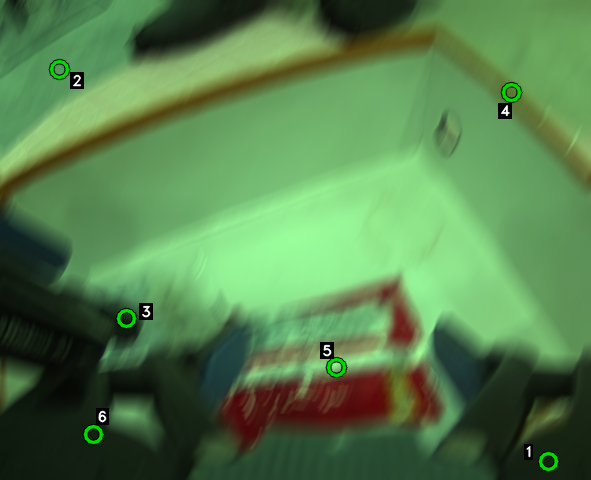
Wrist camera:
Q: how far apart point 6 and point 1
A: around 7.2 cm
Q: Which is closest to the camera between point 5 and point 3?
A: point 3
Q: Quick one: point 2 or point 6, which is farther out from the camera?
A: point 2
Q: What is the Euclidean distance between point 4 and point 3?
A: around 22.0 cm
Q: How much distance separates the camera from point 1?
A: around 4.7 cm
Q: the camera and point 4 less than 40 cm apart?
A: yes
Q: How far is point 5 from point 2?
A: around 167.8 cm
